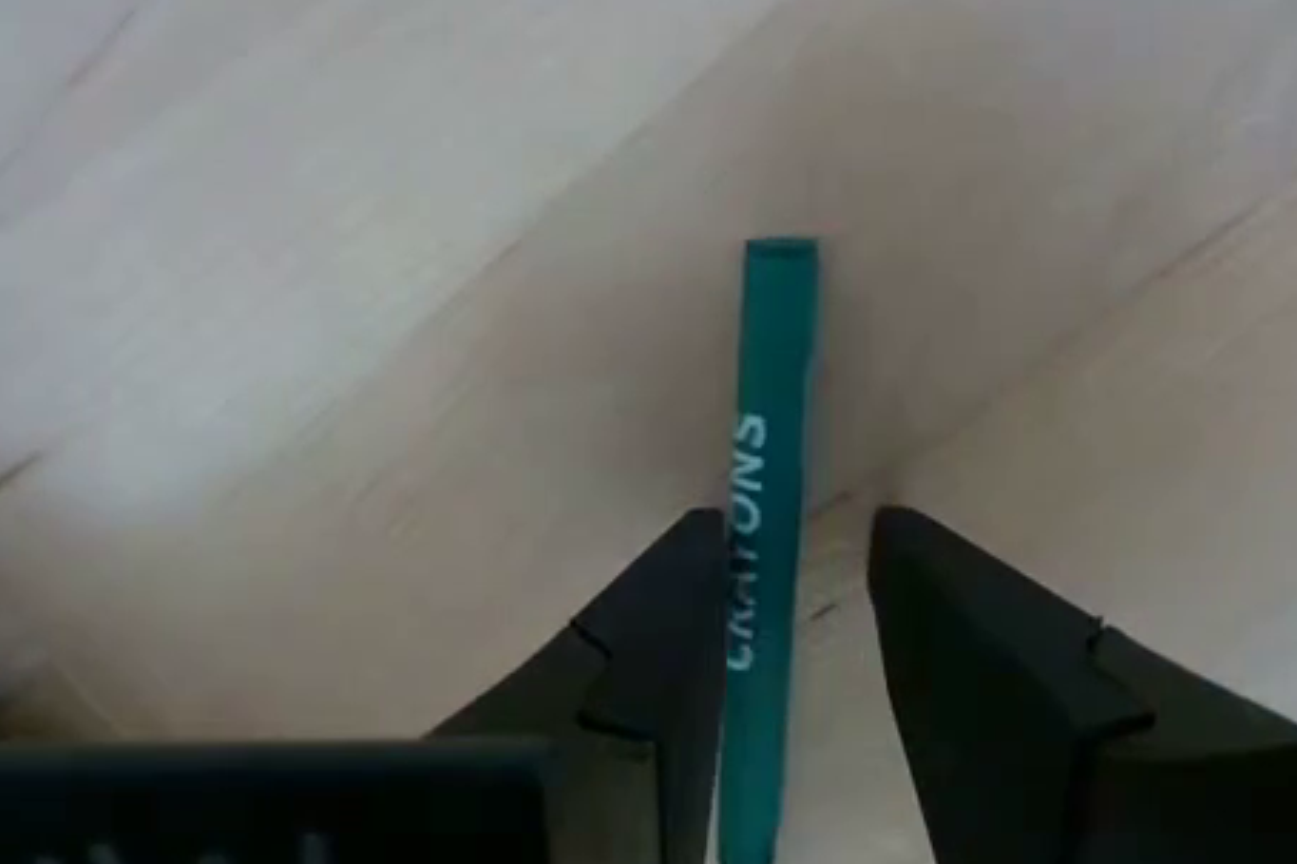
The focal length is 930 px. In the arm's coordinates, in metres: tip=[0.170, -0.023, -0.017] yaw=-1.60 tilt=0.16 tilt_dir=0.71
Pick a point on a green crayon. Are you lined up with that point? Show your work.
Green crayon: pixel (751, 546)
Where the gripper would land: (797, 558)
Offset right in the picture ≈ -0.005 m
Offset up in the picture ≈ 0.005 m
Picture right, in the arm's axes = (cos(yaw), sin(yaw)) = (cos(-1.60), sin(-1.60)) = (-0.029, -1.000)
Picture up, in the arm's axes = (-sin(yaw), cos(yaw)) = (1.000, -0.029)
Move = offset right × picture right + offset up × picture up = -0.005 × (-0.029, -1.000) + 0.005 × (1.000, -0.029) = (0.005, 0.005) m
Goal = tip + move = (0.170, -0.023) + (0.005, 0.005) = (0.175, -0.018) m
Distance to move = √(0.005² + 0.005²) = 0.007 m
Lined up (within 0.02 m)? 0.007 < 0.02, so yes
